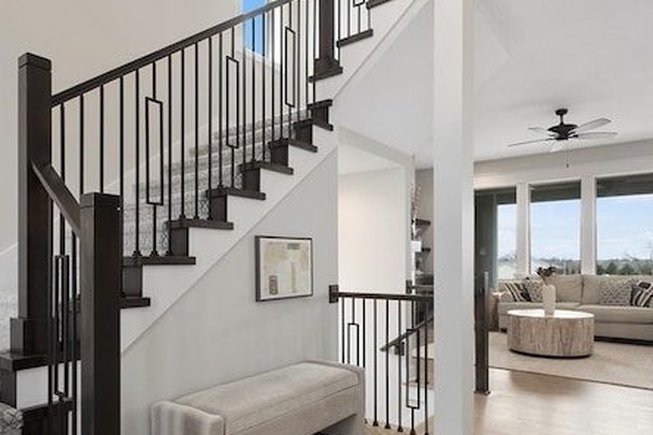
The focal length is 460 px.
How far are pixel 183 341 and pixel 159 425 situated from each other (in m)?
0.46

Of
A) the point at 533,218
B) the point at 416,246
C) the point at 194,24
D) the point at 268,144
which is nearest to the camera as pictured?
the point at 268,144

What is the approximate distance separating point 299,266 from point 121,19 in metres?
2.35

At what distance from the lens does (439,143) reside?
2.92 meters

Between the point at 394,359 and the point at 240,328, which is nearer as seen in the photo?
the point at 240,328

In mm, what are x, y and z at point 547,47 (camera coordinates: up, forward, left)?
(1491, 4104, -1959)

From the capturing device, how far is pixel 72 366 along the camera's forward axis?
1.82 meters

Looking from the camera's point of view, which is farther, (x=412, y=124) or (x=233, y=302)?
(x=412, y=124)

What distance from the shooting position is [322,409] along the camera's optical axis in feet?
8.73

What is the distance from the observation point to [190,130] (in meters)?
4.18

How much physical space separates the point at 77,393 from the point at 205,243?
1014 millimetres

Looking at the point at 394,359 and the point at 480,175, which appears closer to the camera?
the point at 394,359

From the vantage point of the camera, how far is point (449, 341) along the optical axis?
278 centimetres

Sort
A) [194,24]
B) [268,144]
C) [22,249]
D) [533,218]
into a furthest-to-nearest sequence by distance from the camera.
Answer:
[533,218]
[194,24]
[268,144]
[22,249]

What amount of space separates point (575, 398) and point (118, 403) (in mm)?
3725

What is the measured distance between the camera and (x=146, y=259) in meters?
2.37

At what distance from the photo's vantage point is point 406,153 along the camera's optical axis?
5349mm

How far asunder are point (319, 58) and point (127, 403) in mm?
2883

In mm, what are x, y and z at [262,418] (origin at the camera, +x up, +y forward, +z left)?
(-1015, 2296, 320)

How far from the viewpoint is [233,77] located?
15.1 ft

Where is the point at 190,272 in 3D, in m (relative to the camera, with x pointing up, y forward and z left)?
(-0.31, 2.57, 0.74)

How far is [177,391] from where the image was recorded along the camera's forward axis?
253cm

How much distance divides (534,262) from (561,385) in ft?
14.7
